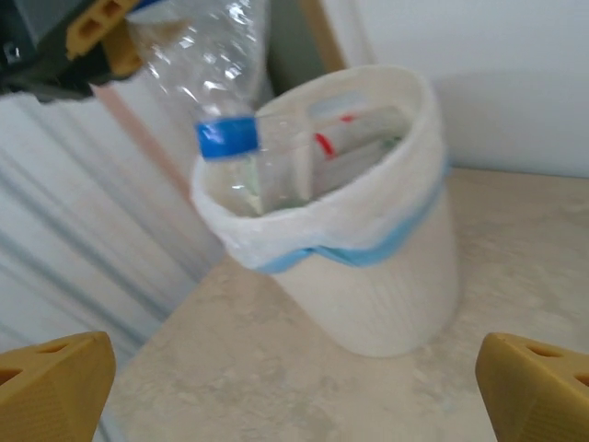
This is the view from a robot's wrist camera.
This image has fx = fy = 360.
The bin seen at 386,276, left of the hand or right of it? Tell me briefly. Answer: Should be right.
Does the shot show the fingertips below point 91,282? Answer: Yes.
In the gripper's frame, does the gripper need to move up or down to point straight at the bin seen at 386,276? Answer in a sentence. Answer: You'd move down.
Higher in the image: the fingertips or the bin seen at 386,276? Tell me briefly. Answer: In the image, the bin seen at 386,276 appears higher than the fingertips.
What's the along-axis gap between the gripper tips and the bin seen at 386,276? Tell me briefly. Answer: Around 226 millimeters forward.
